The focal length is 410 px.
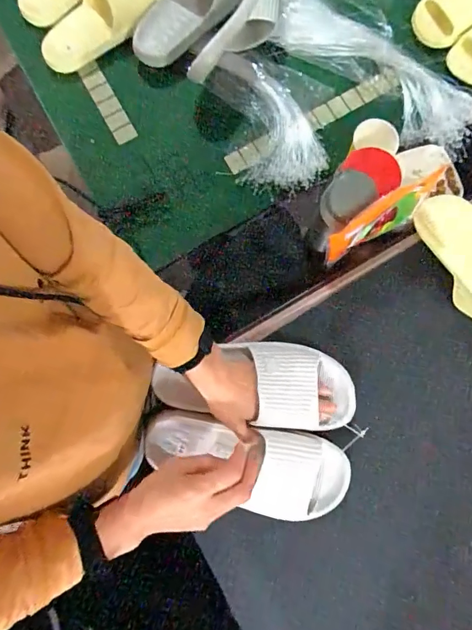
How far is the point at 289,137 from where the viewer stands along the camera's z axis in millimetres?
684

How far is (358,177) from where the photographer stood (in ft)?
1.588

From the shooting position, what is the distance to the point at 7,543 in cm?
39.1

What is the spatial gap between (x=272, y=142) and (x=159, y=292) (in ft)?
1.373

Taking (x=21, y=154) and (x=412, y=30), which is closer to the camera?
(x=21, y=154)

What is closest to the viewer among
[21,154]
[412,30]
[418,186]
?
[21,154]

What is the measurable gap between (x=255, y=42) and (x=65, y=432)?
66.8 cm

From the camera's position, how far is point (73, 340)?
1.190ft

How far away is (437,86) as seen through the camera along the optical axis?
68.3cm

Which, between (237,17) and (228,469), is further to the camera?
(237,17)

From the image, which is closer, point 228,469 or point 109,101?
point 228,469

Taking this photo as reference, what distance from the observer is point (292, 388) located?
525mm

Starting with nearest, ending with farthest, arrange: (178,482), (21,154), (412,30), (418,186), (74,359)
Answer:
(21,154)
(74,359)
(178,482)
(418,186)
(412,30)

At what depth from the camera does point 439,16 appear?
0.699 m

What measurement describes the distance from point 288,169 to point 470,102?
33.4cm

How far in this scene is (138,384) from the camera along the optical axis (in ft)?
1.631

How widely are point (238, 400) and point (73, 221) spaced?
27.6cm

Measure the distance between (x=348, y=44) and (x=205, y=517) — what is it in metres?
0.765

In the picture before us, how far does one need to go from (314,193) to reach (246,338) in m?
0.290

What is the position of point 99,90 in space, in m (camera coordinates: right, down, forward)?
(-0.242, -0.397, 0.710)

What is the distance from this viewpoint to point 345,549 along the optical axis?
70.1 cm

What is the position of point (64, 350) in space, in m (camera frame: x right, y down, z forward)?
(-0.145, 0.030, 0.352)

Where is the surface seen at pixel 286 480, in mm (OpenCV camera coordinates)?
(64, 206, 525)
